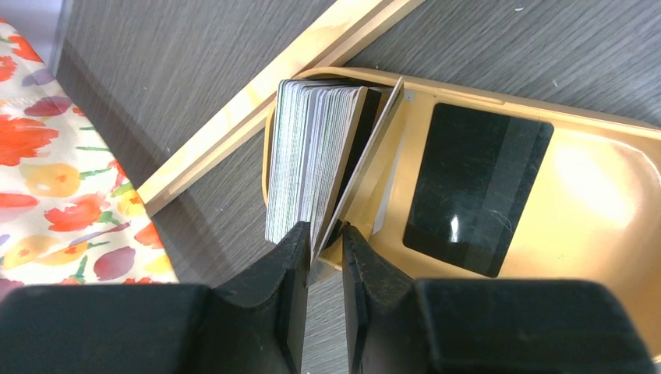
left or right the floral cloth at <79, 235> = left
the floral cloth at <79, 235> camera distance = 232 mm
